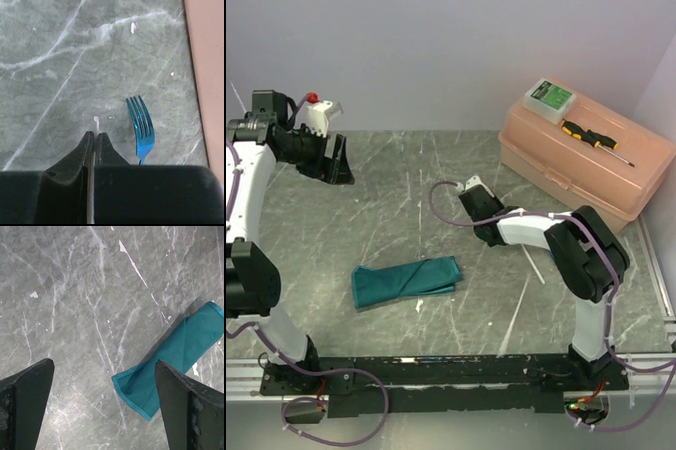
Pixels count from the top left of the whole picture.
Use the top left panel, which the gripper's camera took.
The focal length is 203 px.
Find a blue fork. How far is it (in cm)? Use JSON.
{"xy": [141, 126], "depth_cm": 18.6}
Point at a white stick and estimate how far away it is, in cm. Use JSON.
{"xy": [95, 121], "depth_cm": 17.1}
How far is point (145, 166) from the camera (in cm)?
3.5
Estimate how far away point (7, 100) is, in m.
0.125
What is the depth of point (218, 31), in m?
0.188
